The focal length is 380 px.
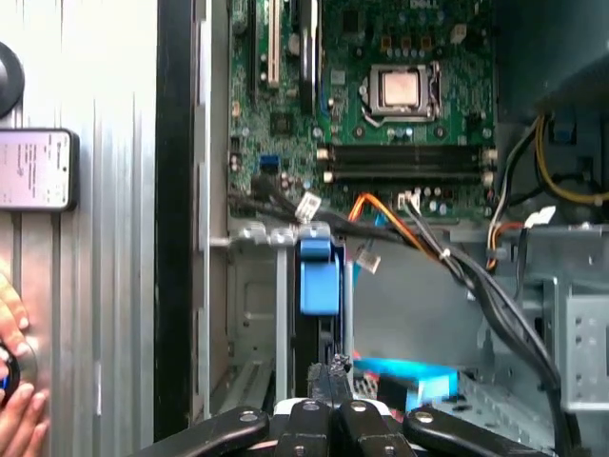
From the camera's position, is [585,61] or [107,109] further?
[107,109]

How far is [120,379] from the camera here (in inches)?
14.37

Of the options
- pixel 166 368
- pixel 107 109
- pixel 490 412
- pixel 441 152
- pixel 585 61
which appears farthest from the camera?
pixel 107 109

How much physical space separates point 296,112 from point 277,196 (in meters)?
0.104

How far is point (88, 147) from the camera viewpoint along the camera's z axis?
366 mm

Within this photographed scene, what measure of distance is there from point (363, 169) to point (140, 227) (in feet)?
0.720

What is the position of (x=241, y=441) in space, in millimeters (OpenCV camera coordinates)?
(-17, 55, 99)

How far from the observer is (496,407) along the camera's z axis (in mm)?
278

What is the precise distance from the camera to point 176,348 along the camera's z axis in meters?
0.189

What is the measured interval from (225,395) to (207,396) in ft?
0.280

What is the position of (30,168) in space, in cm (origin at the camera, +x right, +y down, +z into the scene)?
(-26.1, -6.2, 35.5)

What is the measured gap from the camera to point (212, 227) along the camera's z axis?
0.293 meters

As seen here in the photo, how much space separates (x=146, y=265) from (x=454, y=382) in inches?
11.61

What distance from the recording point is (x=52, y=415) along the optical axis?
0.365 meters

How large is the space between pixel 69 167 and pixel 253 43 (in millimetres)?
209

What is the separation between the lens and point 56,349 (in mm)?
365

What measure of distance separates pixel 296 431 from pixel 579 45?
29.4 centimetres

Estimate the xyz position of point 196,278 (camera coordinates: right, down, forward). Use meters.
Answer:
(-0.056, 0.023, 0.194)

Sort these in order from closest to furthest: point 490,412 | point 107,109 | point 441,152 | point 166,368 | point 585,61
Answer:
point 166,368, point 585,61, point 490,412, point 441,152, point 107,109

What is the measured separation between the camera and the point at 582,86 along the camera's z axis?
272mm

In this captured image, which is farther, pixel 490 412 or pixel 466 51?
pixel 466 51

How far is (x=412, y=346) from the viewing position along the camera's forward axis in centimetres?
36.3
